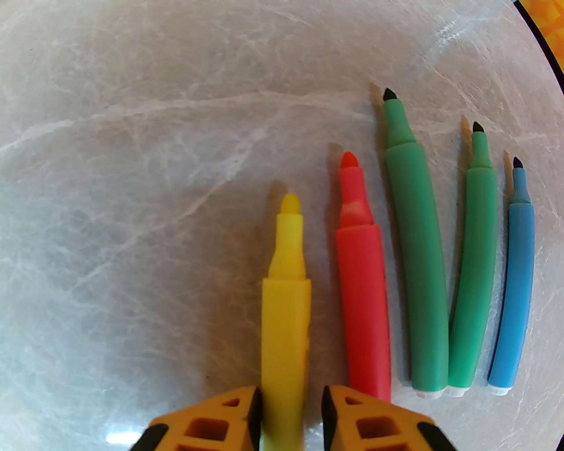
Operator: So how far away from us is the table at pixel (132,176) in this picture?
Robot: about 0.088 m
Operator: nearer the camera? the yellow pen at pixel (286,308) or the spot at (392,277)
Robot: the yellow pen at pixel (286,308)
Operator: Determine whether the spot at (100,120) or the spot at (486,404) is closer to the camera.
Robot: the spot at (100,120)
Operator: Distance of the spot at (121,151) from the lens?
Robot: about 0.088 m
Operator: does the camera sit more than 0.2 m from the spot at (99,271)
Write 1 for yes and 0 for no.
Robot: 0
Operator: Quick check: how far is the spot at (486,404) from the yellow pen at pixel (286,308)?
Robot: about 0.136 m
